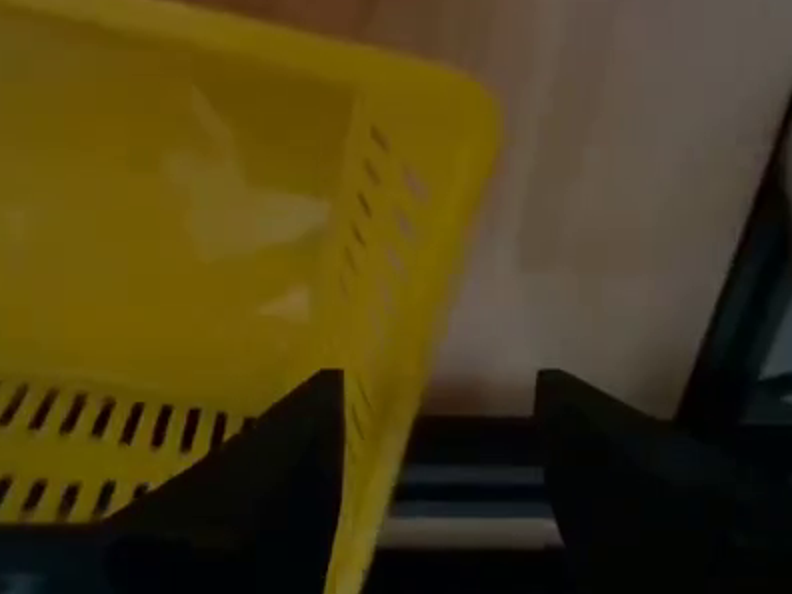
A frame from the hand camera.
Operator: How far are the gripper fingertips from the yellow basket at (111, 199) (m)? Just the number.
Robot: 0.085
